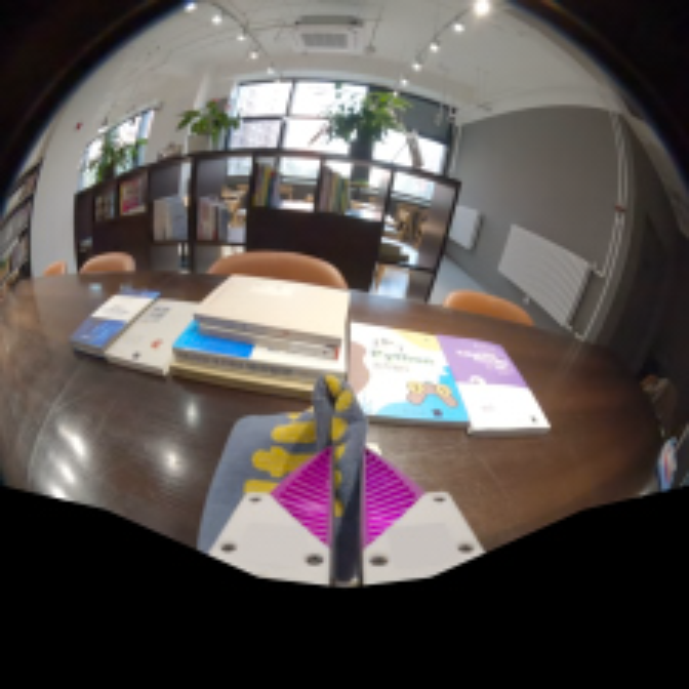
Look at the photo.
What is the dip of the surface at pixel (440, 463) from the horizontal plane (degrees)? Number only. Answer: 0
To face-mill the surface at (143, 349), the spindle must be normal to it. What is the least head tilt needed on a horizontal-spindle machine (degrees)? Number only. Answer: 89
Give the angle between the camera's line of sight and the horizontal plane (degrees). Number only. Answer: 34
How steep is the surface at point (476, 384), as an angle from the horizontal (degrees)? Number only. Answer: 1
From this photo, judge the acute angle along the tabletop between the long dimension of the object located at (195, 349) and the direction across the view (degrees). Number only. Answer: 2
